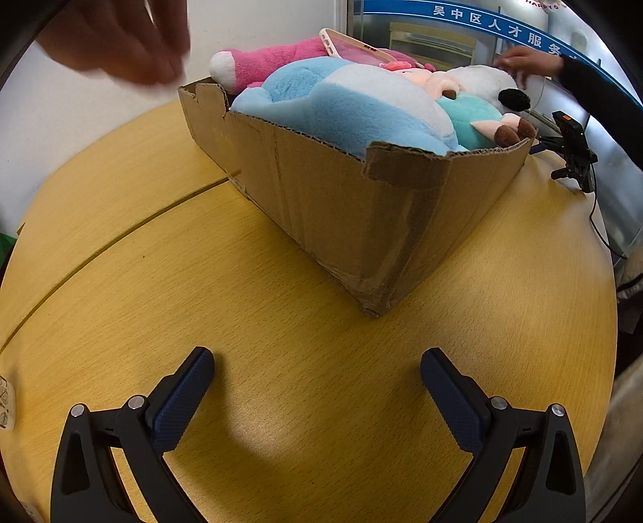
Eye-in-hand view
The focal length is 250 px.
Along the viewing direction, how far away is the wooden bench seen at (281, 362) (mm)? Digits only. 111
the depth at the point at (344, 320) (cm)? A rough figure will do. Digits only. 12
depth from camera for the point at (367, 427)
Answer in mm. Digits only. 92
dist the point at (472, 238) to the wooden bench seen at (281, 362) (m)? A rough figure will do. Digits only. 0.16
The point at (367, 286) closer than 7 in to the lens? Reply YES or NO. YES.
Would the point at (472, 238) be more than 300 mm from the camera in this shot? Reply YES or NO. NO.
